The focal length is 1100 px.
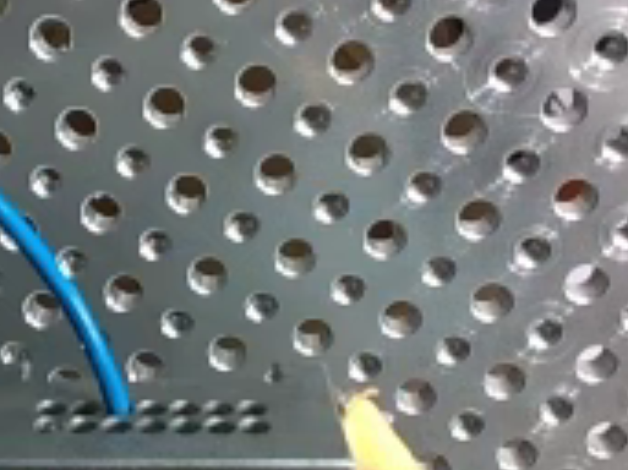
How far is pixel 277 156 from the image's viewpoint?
24.3 cm

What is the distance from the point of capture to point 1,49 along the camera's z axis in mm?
228

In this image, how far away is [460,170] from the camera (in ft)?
0.797

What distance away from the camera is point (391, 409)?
261mm

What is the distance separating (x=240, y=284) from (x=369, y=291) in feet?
0.094

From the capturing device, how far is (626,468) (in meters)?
0.269

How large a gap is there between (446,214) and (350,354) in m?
0.038

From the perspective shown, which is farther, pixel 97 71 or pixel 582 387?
pixel 582 387

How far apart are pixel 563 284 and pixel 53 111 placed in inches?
4.61

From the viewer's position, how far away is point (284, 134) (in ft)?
0.781

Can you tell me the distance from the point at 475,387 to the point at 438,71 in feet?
0.240

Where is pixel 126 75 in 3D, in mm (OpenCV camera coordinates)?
(-39, -34, 232)

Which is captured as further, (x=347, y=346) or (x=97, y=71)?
(x=347, y=346)

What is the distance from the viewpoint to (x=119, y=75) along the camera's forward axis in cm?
23.6

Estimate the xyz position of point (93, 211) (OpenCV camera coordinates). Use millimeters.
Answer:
(-48, -6, 242)

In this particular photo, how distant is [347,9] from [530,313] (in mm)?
79

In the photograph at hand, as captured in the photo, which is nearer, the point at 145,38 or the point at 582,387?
the point at 145,38

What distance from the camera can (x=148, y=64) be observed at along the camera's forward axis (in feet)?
0.759

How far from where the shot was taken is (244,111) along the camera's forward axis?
0.236m

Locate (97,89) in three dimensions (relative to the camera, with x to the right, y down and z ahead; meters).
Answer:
(-0.046, -0.031, 0.232)

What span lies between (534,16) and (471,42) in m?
0.015
